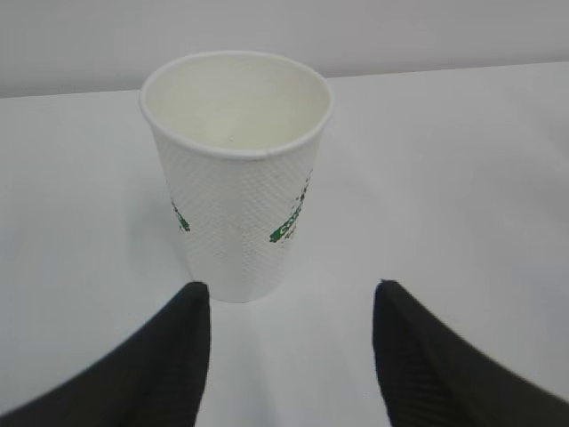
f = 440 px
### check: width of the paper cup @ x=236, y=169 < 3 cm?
No

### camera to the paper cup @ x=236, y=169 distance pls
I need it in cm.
16.4 cm

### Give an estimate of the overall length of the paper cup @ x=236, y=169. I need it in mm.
111 mm

